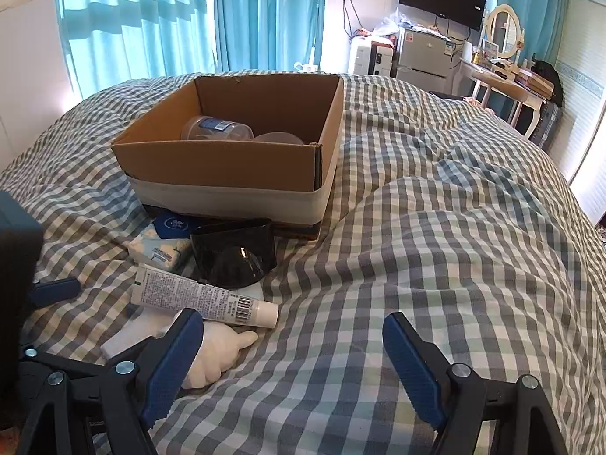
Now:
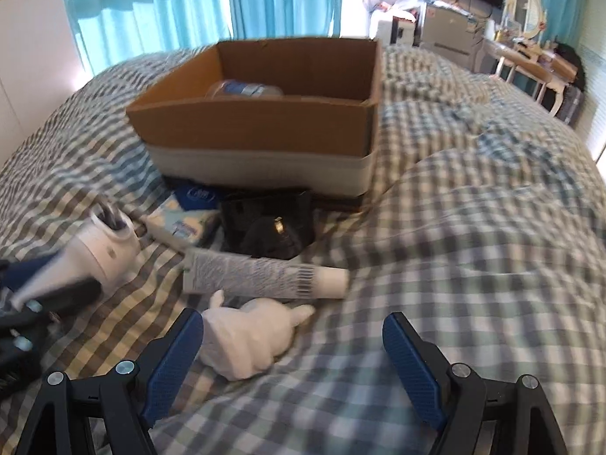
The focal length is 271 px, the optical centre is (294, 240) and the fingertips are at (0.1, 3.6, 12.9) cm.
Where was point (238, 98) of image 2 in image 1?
[209, 139]
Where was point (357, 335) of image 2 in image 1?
[304, 344]
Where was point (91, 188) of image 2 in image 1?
[79, 214]
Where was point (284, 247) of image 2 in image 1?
[248, 272]
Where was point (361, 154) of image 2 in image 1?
[312, 189]
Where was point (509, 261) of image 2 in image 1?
[444, 279]
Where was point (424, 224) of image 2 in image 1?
[370, 248]
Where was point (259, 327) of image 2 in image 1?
[212, 345]
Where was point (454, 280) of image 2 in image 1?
[390, 297]
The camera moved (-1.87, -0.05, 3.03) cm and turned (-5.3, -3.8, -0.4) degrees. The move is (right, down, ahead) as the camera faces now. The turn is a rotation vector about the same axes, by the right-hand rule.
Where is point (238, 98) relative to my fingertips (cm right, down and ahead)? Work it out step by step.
In image 1: (209, 139)
Lens distortion: too large to triangulate
Estimated depth ~ 16.6 cm
Right of the camera ~ -3.9 cm
Down from the camera ~ -9.8 cm
From the fingertips = (right, down, depth) - fingertips = (-3.9, -9.8, 16.6) - (0.1, 3.6, 12.9) = (-4.0, -13.4, 3.7) cm
Between the fingers? no
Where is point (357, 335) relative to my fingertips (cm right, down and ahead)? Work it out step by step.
In image 1: (304, 344)
Lens distortion: too large to triangulate
Estimated depth ~ 13.9 cm
Right of the camera ~ 3.5 cm
Down from the camera ~ 5.2 cm
From the fingertips = (right, down, depth) - fingertips = (3.5, 5.2, 13.9) - (0.1, 3.6, 12.9) = (3.4, 1.6, 1.0) cm
Between the fingers? maybe
